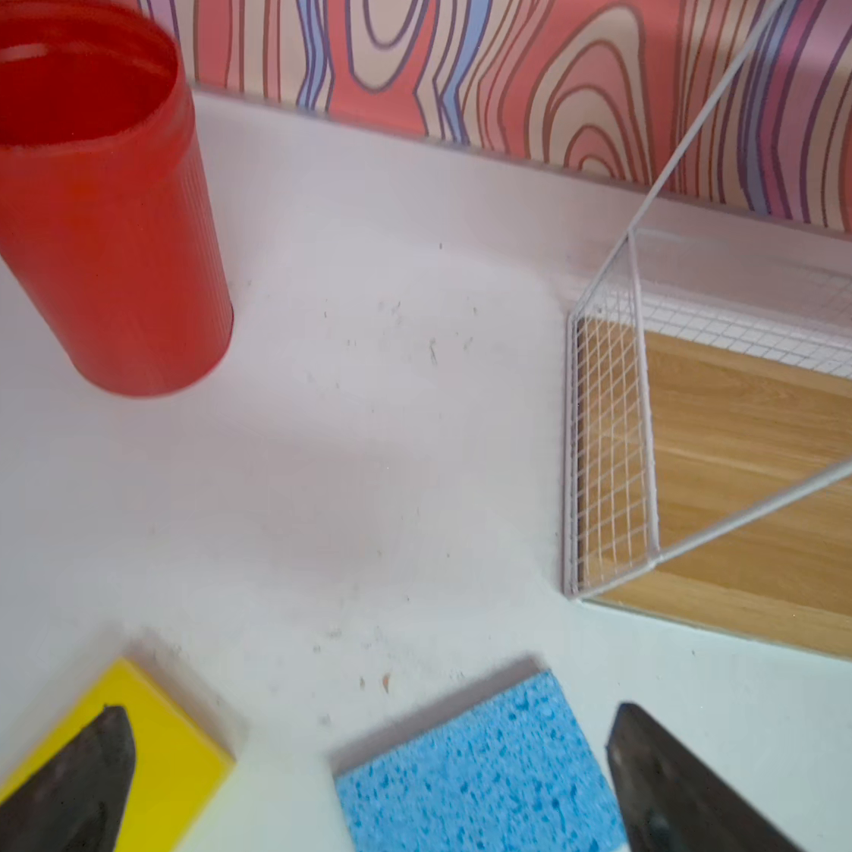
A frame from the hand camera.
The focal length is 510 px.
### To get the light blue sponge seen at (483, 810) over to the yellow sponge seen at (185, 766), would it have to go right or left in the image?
left

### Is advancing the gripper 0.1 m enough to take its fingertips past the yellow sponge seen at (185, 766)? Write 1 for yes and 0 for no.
1

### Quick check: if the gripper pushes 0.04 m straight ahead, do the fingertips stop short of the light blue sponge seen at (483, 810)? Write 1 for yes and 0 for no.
1

